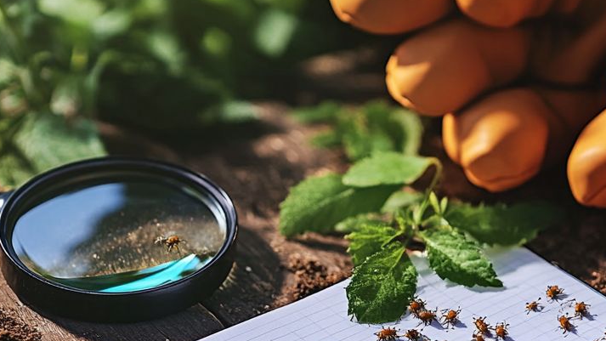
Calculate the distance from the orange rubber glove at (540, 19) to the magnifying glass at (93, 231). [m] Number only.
0.189
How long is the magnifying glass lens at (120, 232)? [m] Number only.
0.075
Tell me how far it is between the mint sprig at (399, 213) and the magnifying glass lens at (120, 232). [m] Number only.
0.102
